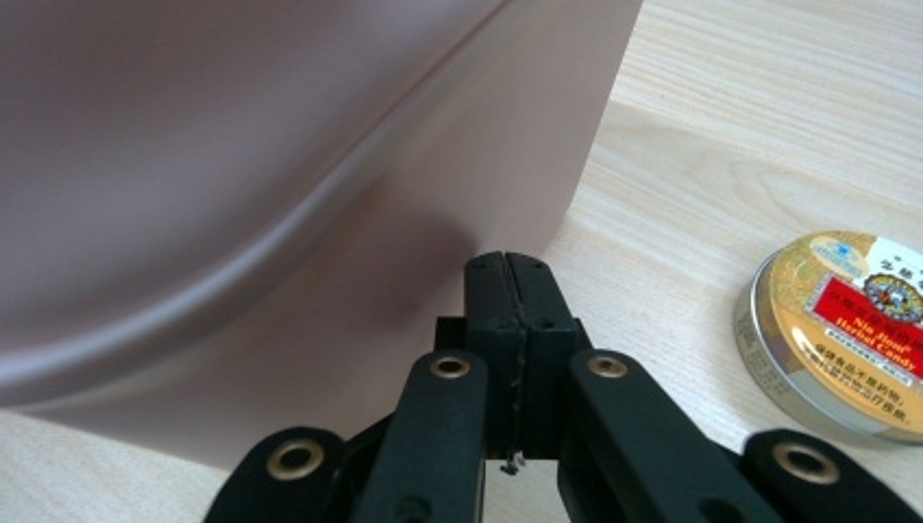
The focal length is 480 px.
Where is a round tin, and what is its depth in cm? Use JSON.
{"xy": [828, 314], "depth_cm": 14.8}
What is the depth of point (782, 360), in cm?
14.6
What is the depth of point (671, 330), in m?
0.17
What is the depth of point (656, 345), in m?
0.17
